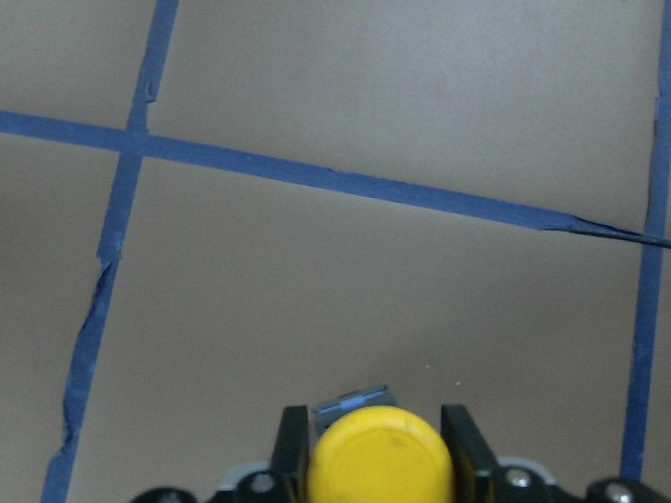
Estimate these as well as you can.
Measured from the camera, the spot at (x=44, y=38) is 21.8 cm away.
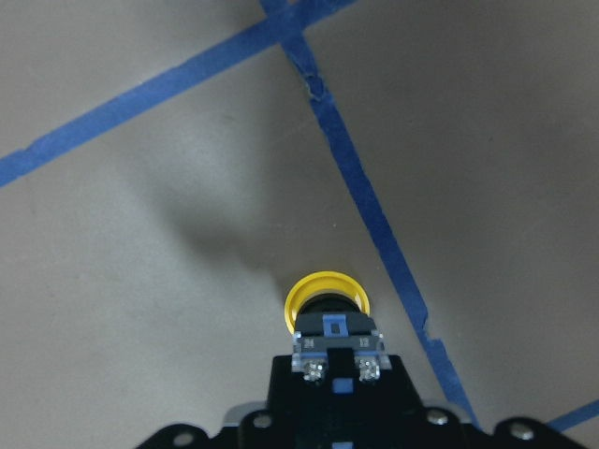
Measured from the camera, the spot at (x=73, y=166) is 20.1 cm away.
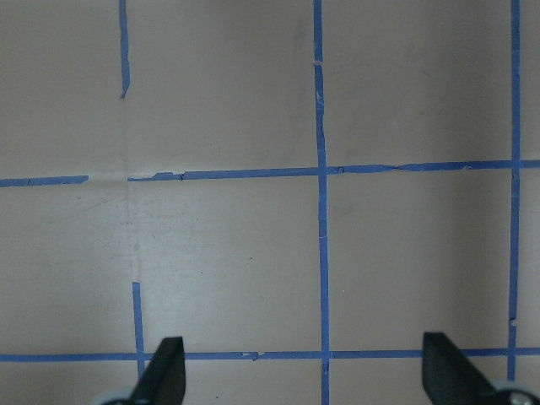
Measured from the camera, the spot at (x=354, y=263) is 50.1 cm away.
